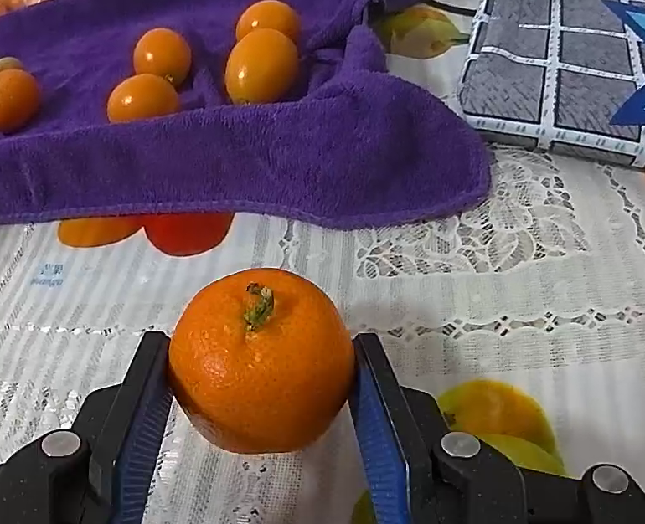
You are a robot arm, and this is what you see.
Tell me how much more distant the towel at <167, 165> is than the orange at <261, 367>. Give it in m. Around 0.085 metres deeper.
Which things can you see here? There is an orange citrus fruit between two gripper jaws, several smaller orange fruits, a purple cloth, and part of a grey and white checked item with blue shapes.
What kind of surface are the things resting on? They are on a white, lace-patterned covering with colourful fruit printed on it.
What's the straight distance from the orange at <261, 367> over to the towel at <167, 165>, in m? That's roughly 0.112 metres.
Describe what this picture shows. A gripper with black and blue jaws is around an orange citrus fruit with a green stem, while smaller orange fruits sit on a purple cloth behind it.
